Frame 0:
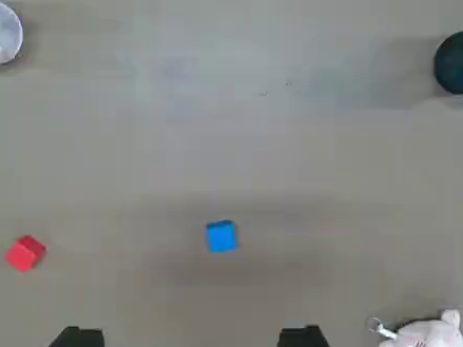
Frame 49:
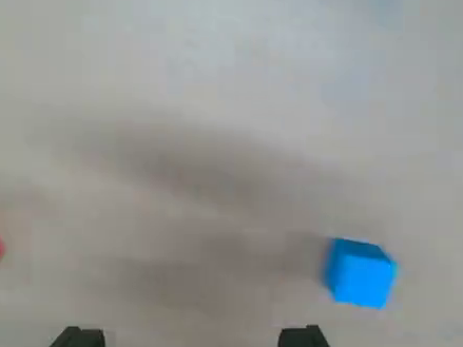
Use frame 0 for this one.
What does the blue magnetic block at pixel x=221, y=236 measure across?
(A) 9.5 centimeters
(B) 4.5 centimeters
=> (B) 4.5 centimeters
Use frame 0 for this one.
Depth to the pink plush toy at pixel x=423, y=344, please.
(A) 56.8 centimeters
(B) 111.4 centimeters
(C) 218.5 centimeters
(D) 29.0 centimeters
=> (A) 56.8 centimeters
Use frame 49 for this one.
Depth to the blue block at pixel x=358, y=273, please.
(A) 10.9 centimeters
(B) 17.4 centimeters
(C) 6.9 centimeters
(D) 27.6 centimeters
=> (D) 27.6 centimeters
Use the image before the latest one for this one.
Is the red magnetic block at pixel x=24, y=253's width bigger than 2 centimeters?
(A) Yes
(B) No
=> (A) Yes
